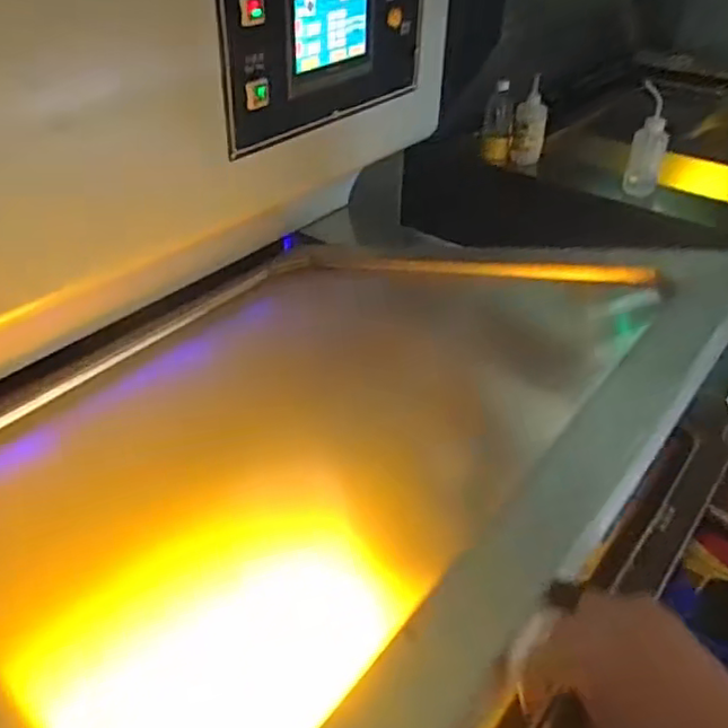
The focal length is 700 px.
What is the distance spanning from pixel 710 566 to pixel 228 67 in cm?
157.6

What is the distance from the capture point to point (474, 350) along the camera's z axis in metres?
1.478

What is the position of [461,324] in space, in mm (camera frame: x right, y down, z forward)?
(207, -84, 1494)

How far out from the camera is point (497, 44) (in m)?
1.761

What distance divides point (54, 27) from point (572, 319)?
0.940 meters

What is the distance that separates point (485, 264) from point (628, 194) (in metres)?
0.546

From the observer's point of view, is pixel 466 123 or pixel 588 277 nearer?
pixel 588 277

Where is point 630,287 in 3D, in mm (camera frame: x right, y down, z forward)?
(434, -125, 1147)

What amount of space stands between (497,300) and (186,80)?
77.7 cm

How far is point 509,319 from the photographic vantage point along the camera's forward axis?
1.403 m

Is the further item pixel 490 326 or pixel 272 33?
pixel 490 326

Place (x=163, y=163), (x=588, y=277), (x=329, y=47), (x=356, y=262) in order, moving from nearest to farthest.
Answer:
(x=163, y=163) < (x=329, y=47) < (x=588, y=277) < (x=356, y=262)

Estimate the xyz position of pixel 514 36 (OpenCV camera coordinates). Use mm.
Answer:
(372, -812, 1729)

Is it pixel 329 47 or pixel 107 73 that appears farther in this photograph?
pixel 329 47

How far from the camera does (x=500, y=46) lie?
1757 mm

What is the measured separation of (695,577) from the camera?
176.7 centimetres

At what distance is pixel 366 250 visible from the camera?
5.143 ft

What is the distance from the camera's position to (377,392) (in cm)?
166.1

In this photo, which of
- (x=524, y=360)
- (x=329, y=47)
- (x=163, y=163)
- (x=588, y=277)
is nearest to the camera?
(x=163, y=163)

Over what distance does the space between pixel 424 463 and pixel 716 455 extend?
2.280ft

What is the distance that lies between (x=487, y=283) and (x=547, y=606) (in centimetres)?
99.1

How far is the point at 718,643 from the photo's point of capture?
6.185 feet

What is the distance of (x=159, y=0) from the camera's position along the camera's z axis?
2.540 feet
